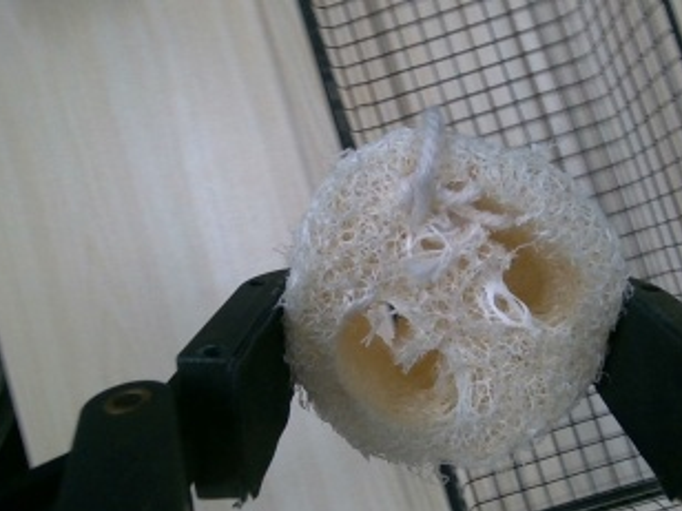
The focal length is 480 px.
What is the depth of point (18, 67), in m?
0.297
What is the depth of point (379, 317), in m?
0.073
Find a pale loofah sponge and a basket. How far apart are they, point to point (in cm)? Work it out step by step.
Pale loofah sponge: pixel (459, 279), depth ≈ 7.1 cm
Basket: pixel (563, 74), depth ≈ 27.5 cm
Gap across the image ≈ 14.1 cm
Depth gap = 27.5 - 7.1 = 20.4 cm
Straight-line distance = sqrt(gap across the image^2 + depth gap^2) = sqrt(14.1^2 + 20.4^2) = 24.8 cm
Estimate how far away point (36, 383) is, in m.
0.285
